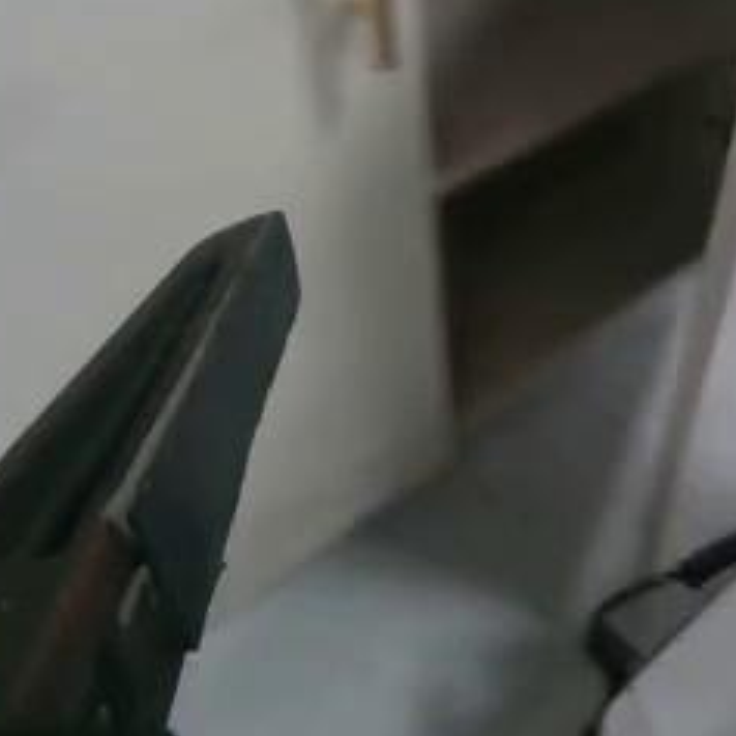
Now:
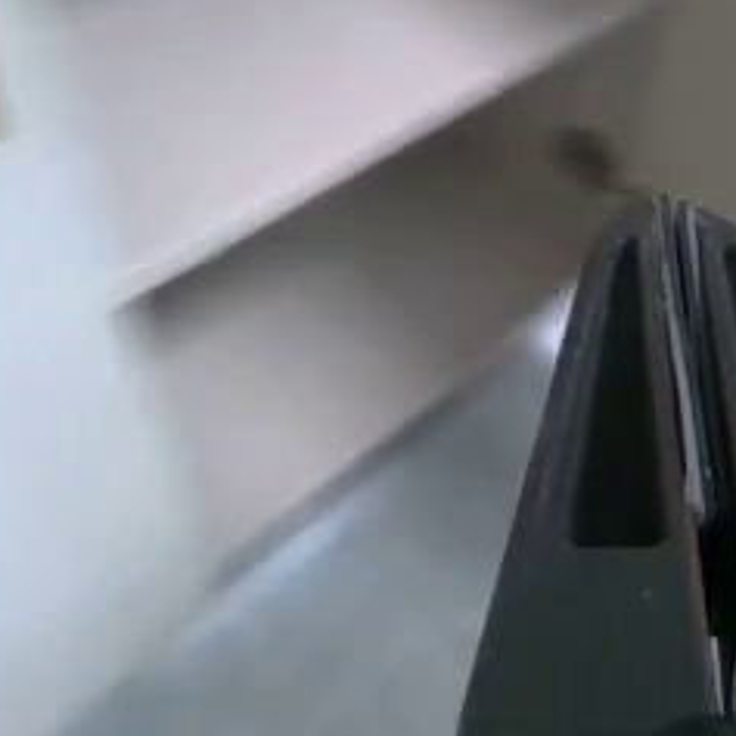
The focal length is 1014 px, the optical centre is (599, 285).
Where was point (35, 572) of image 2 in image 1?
[355, 394]
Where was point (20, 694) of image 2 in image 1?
[329, 495]
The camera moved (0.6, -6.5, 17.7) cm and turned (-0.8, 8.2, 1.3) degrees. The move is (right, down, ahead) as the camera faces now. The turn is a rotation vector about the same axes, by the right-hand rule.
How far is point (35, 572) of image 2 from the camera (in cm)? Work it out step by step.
In image 1: (355, 394)
Lens distortion: too large to triangulate
Depth: about 46.1 cm
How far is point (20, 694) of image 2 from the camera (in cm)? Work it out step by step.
In image 1: (329, 495)
Lens distortion: too large to triangulate
Depth: about 51.8 cm
